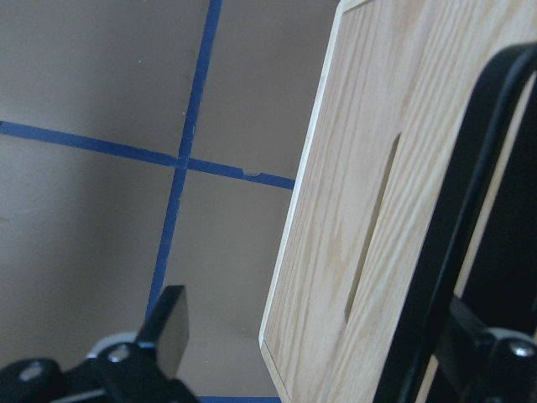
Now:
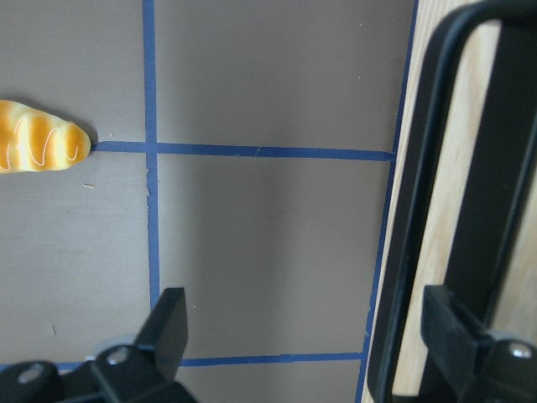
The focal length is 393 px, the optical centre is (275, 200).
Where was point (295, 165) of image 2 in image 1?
[50, 152]
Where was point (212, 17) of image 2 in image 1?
out of view
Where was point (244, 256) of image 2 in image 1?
out of view
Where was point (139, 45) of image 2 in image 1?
out of view
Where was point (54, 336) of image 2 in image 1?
out of view
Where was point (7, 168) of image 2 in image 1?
out of view
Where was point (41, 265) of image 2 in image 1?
out of view
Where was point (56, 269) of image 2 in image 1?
out of view
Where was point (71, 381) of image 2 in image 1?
on the gripper
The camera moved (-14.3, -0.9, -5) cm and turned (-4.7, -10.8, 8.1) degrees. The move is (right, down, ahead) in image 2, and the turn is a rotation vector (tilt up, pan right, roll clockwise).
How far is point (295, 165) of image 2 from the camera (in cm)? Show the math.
In image 1: (50, 152)
Lens distortion: small
Corrected for the turn = (50, 152) rotated by (4.7, 10.8, -8.1) degrees = (132, 149)
Parallax in x = 132 - 295 = -163 px
Pixels from centre = 132 - 275 = -143 px
Depth = (focal length · move right - pixels from centre · move ahead) / parallax = (393 · (-14.3) - (-143) · (-5)) / (-163) = (-5619.9 - 715) / (-163) = -6334.9 / (-163) = 38.9 cm
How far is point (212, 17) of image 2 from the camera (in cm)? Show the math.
In image 1: out of view, so can't triangulate
Depth by eye ≈ 33.9 cm
